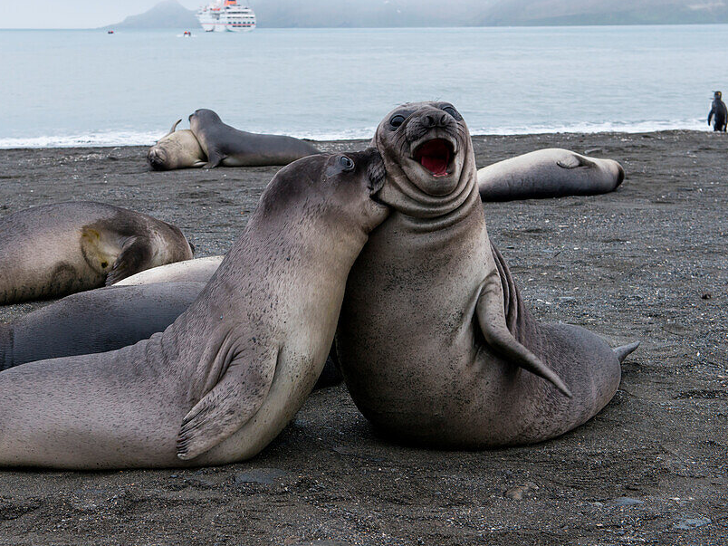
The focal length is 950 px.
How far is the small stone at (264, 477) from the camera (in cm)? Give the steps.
Edge pixels: (235, 476), (286, 476)
Physical size ≈ 17.0 cm
Size in the image = 286 - 235 = 51 px
Depth = focal length * physical size / size in the image = 950 * 17.0 / 51 = 316.7 cm
